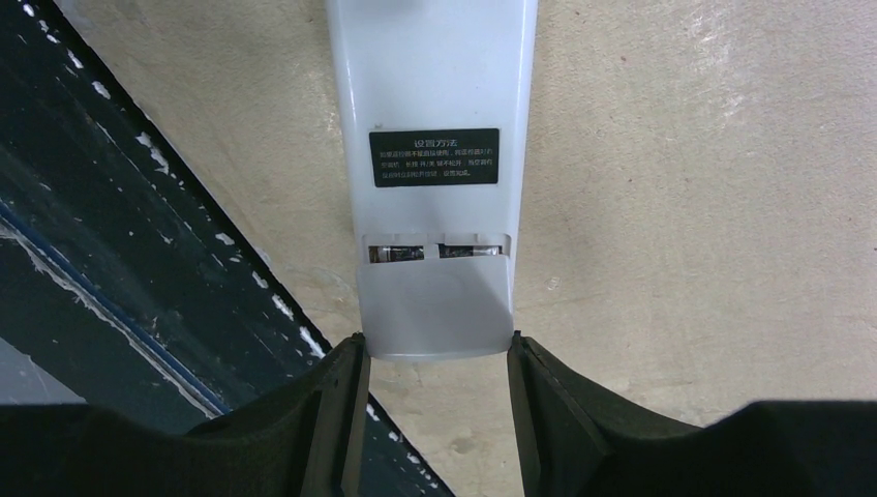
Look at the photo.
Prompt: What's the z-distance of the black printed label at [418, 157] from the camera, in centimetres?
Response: 12.9 centimetres

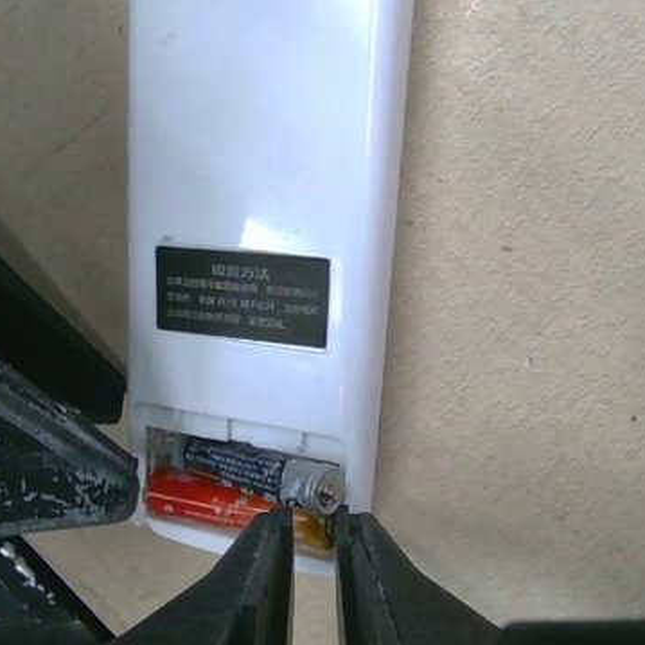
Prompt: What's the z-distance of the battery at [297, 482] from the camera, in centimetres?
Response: 15.3 centimetres

